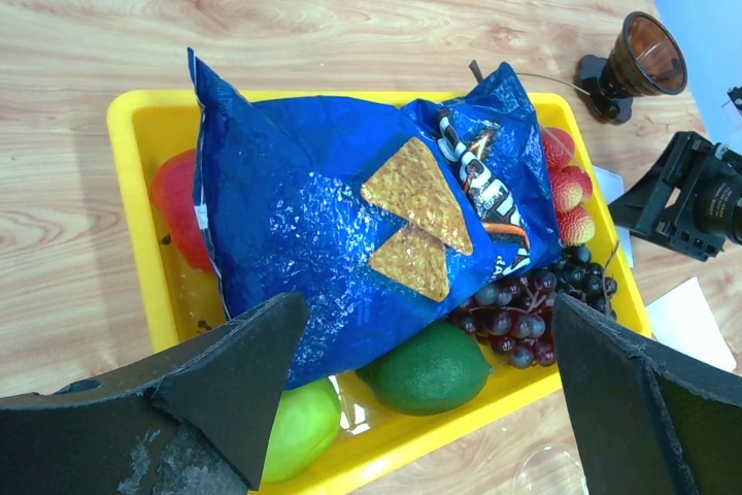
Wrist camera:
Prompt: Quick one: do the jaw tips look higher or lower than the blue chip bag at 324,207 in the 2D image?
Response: In the 2D image, the jaw tips appear lower than the blue chip bag at 324,207.

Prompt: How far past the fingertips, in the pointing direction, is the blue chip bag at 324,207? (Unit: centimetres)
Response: The blue chip bag at 324,207: 7.1 centimetres.

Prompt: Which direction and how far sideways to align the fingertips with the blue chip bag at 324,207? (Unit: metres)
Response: Should be 0.049 metres left.

